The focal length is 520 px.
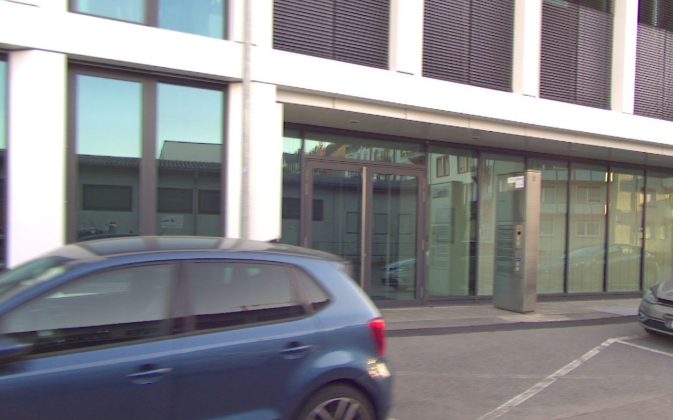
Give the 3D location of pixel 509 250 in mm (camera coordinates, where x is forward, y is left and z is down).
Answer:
(9751, -3245, 730)

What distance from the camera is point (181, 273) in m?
2.92

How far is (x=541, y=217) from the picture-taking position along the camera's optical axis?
157ft

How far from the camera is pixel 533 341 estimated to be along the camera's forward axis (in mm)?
7230

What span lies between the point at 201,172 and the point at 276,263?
19581mm

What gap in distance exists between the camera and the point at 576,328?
8273 mm

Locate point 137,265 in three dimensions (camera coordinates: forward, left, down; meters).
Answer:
(2.79, 1.08, 0.29)

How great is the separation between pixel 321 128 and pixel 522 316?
4796 millimetres

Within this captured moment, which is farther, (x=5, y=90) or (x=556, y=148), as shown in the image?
(x=556, y=148)

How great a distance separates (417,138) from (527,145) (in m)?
2.57

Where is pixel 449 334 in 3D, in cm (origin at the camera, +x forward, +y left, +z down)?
(741, -164, 173)

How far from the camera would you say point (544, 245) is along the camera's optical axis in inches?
1872

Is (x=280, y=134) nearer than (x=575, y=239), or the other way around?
(x=280, y=134)

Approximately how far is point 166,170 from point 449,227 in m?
14.0

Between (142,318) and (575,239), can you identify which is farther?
(575,239)

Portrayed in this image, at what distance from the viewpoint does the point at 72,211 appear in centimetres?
666

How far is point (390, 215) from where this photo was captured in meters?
27.3

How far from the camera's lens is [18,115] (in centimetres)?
624

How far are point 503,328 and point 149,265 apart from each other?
6.49 m

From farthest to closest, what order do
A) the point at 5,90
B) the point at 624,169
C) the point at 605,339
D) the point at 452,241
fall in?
1. the point at 624,169
2. the point at 452,241
3. the point at 605,339
4. the point at 5,90

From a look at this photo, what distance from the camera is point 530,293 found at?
9548 millimetres

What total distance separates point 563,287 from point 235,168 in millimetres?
8486

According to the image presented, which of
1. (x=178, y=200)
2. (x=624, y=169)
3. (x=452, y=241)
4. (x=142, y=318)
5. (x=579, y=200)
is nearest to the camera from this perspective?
(x=142, y=318)
